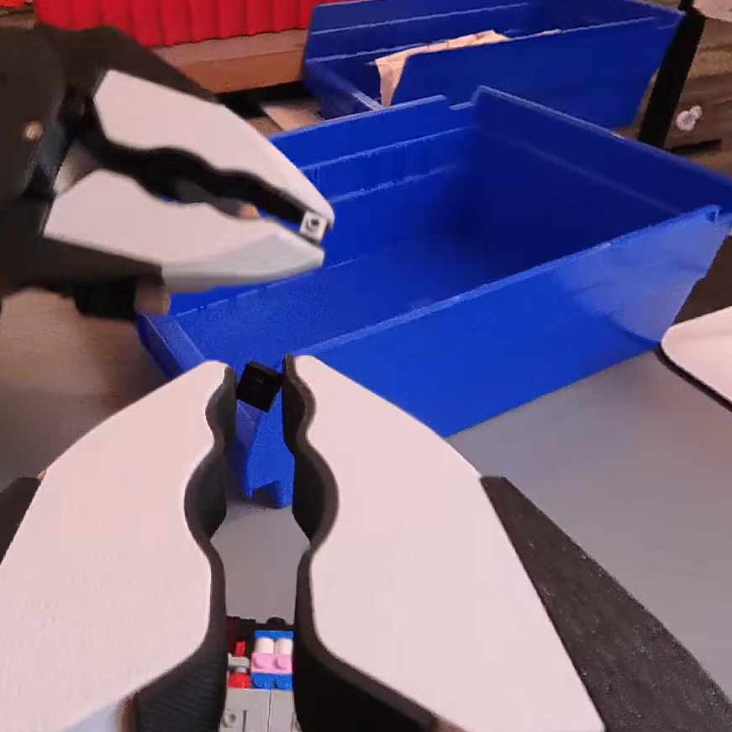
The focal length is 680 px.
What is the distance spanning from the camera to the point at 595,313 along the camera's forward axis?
37.3cm

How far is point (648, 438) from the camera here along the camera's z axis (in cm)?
38.3

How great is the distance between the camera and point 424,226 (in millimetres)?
543

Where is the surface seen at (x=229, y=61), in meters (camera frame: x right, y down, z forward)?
(-0.150, -0.317, 0.720)

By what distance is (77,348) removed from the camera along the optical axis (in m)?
0.421

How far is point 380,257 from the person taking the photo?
523mm

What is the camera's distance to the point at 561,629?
0.250 ft

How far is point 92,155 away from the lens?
0.783 feet

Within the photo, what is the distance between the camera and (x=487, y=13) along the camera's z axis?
823 mm

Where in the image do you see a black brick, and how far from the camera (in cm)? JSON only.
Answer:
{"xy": [260, 384], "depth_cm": 14.5}
